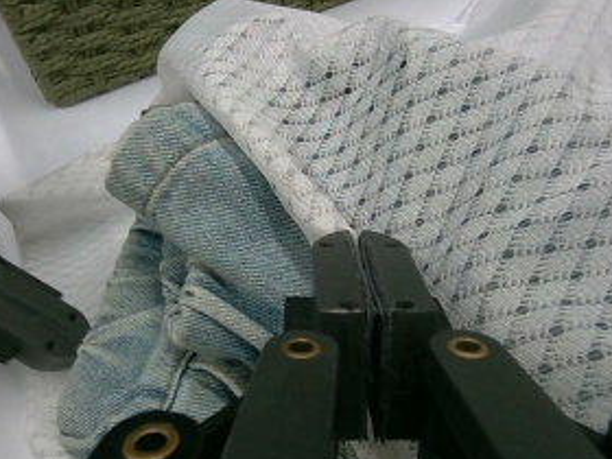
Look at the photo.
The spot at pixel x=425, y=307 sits 7.8 cm from the camera.
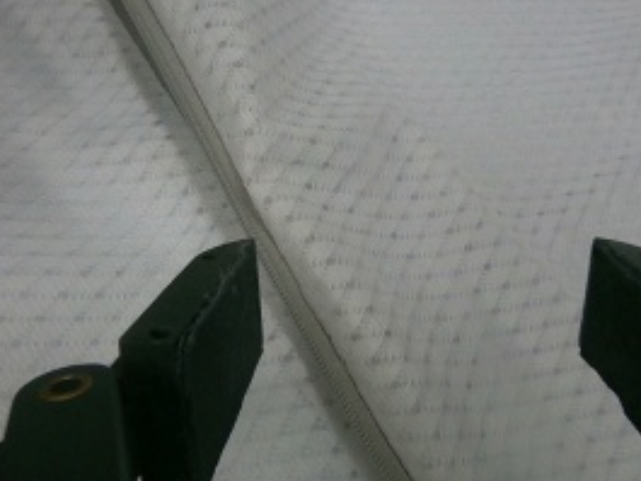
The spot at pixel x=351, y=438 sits 12.9 cm from the camera.
